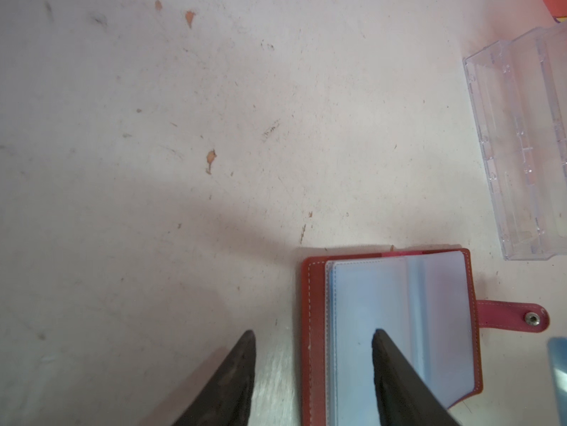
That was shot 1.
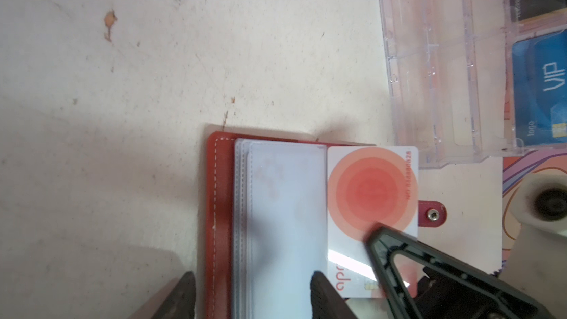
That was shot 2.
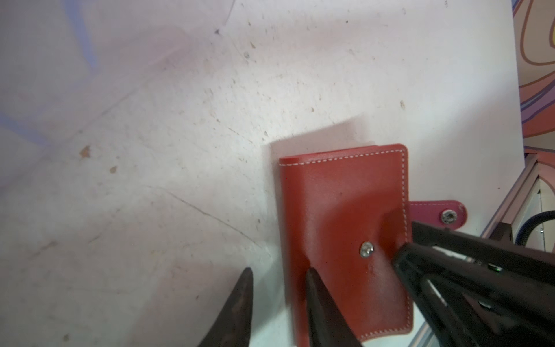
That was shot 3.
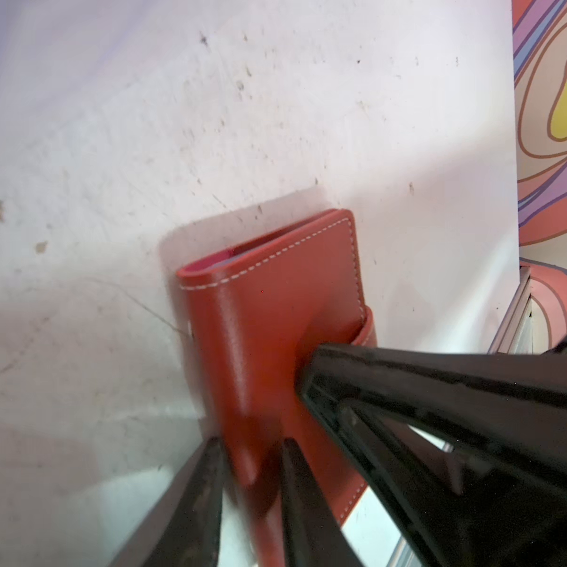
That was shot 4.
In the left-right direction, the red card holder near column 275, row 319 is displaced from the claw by 0.3 in to the right.
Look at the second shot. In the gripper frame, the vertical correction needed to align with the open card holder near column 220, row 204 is 0.9 in up.
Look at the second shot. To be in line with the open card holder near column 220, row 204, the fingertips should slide 0.6 in to the left.
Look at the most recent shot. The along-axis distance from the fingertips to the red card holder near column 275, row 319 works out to 0.6 in.
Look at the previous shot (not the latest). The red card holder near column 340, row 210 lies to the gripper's right.
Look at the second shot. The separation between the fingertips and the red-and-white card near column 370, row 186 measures 3.5 in.
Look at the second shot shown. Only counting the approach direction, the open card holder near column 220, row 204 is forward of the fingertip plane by 0.9 in.
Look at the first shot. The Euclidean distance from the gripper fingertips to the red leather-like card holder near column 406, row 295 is 3.2 in.
